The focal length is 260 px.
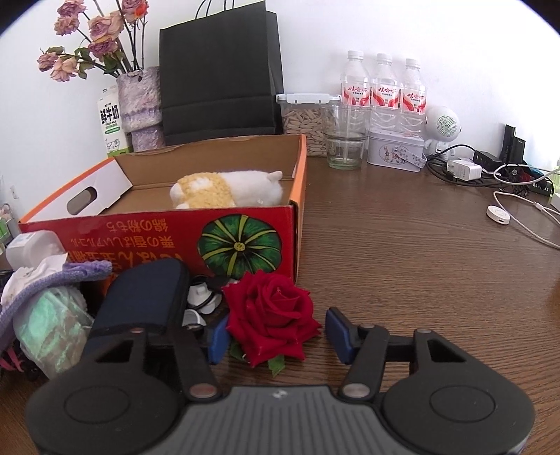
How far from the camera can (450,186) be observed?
1.223 feet

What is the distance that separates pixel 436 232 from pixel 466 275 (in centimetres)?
7.2

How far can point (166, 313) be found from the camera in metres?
0.14

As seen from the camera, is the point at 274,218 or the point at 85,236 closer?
the point at 274,218

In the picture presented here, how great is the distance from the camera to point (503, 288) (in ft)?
0.58

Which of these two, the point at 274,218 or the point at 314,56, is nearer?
the point at 274,218

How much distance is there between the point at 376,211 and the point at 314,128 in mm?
247

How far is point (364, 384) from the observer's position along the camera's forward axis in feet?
0.19

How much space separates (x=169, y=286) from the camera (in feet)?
0.50

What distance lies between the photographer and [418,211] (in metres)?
0.29

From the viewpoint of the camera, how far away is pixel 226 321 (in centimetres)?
12.4

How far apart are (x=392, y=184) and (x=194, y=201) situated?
297 millimetres

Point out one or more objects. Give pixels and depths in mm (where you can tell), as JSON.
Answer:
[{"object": "purple cloth", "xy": [53, 284]}, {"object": "dark blue case", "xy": [140, 301], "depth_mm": 138}, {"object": "red rose", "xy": [273, 315], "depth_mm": 129}]

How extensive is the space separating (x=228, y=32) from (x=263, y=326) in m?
0.52

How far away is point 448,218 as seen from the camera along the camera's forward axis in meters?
0.28

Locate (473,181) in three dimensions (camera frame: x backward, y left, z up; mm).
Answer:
(-394, -376, 140)

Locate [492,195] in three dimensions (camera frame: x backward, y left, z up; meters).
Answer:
(-0.348, -0.381, 0.105)

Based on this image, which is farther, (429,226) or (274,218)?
(429,226)
